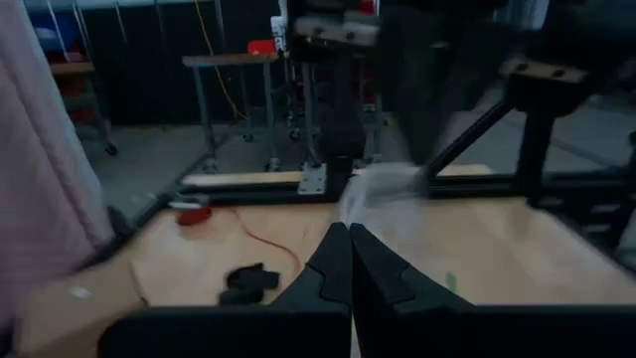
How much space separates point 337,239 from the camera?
0.090 metres

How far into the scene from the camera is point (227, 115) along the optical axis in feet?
12.314

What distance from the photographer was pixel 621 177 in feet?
2.046

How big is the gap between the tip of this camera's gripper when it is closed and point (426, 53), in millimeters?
110

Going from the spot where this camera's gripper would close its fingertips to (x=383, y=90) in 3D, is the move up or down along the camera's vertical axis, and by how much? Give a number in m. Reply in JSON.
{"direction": "up", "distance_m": 0.070}

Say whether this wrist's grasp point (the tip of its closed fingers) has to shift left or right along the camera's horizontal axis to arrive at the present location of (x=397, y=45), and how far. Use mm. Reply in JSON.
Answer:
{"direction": "right", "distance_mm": 31}

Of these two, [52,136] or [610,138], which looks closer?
[52,136]

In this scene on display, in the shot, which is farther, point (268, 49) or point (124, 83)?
point (124, 83)

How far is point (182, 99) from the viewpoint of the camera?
4.456 metres

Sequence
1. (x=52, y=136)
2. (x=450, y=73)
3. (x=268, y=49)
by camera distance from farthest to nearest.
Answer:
(x=268, y=49)
(x=52, y=136)
(x=450, y=73)

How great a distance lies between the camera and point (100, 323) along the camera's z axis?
313 millimetres

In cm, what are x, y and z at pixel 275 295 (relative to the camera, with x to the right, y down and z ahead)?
(-5.5, 14.2, 39.9)

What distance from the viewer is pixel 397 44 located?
6.73 inches

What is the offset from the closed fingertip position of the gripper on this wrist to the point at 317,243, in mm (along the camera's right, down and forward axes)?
(-14, 78, 399)

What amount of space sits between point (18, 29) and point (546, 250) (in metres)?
1.546

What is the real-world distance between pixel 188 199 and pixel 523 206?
627mm

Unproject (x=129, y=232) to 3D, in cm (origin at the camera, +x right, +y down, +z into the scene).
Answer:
(-32.0, 8.5, 53.7)

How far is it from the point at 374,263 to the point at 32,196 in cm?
132.0

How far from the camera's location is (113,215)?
0.554 meters

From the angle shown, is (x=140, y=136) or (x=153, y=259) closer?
(x=153, y=259)

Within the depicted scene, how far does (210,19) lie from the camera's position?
4.148 metres

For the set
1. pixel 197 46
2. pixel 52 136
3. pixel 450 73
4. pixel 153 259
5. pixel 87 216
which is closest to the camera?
pixel 450 73

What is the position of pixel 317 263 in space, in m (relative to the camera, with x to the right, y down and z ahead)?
(-0.001, 0.019, 0.075)

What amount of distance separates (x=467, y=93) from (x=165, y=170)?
128.17 inches

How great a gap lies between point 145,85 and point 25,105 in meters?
3.833

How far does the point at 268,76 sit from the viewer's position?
2.652 meters

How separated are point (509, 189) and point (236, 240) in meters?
0.518
